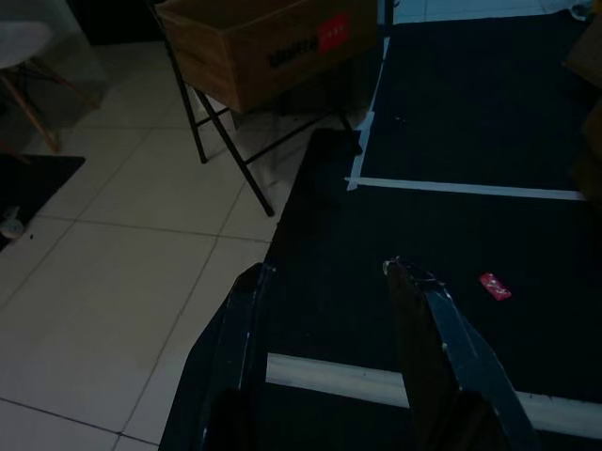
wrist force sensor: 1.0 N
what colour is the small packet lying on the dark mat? it's a pinkish red.
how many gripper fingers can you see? there are two gripper fingers.
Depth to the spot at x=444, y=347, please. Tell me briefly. 71 mm.
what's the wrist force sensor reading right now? the wrist force sensor reads 1.0 N.
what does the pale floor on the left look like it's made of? it looks like it's made of shiny tiles.
